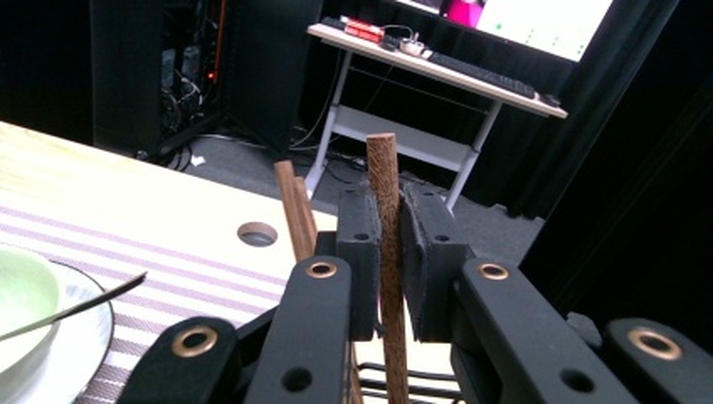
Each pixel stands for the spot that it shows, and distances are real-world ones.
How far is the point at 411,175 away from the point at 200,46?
1.333 meters

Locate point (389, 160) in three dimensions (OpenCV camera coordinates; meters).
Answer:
(0.009, -0.011, 0.096)

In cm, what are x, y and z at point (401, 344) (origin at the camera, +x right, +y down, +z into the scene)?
(1.3, 4.1, 10.4)

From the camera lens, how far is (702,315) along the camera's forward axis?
959 millimetres

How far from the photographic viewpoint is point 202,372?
4.9 cm

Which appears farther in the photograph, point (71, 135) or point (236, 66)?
point (236, 66)

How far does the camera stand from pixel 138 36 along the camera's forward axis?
131.3cm

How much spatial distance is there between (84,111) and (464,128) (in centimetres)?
167.8

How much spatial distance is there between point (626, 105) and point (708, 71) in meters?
0.178

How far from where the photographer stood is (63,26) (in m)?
1.177

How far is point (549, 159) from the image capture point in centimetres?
199.5

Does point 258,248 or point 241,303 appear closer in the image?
point 241,303

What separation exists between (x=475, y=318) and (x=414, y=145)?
185.2 cm

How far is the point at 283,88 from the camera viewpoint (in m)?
1.640

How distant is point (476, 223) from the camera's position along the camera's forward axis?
6.635 ft

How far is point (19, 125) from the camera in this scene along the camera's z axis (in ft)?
4.253

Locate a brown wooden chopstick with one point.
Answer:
(387,253)

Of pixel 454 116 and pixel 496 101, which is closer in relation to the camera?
pixel 496 101
